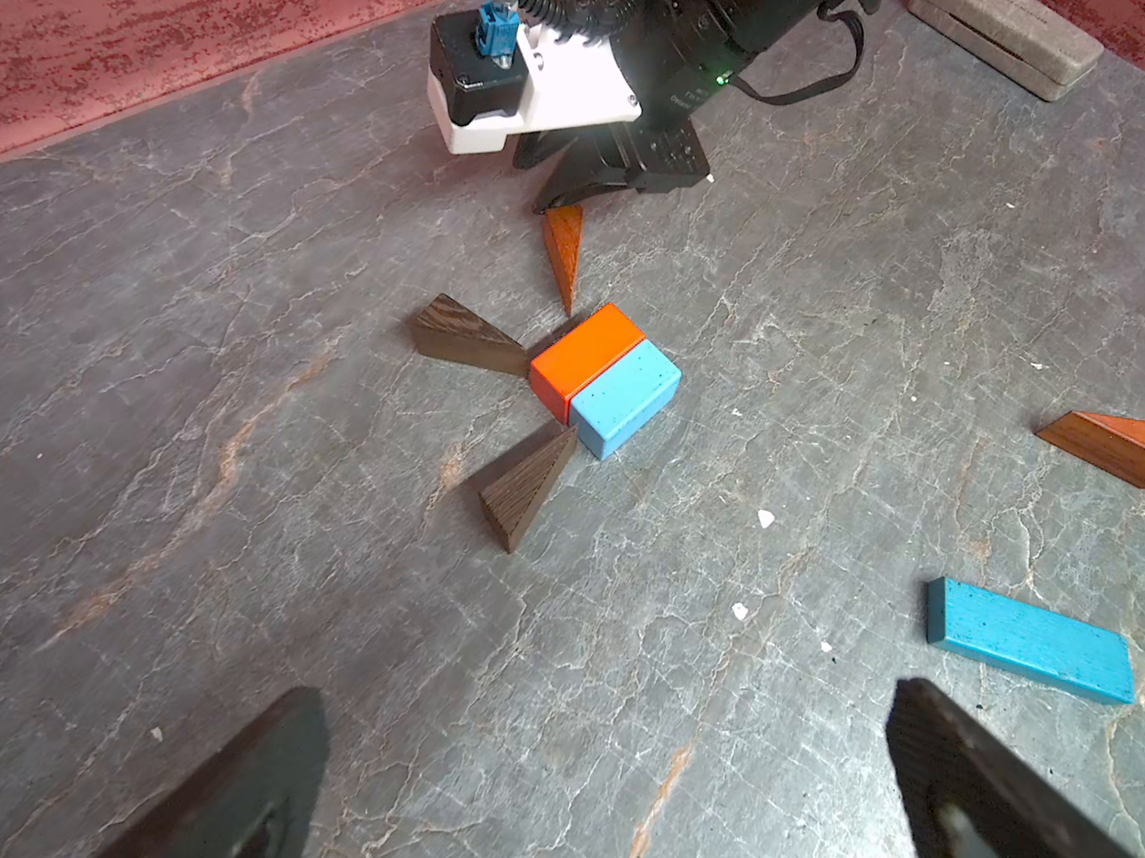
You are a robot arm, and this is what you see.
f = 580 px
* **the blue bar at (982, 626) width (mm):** 32
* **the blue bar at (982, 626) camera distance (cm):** 28
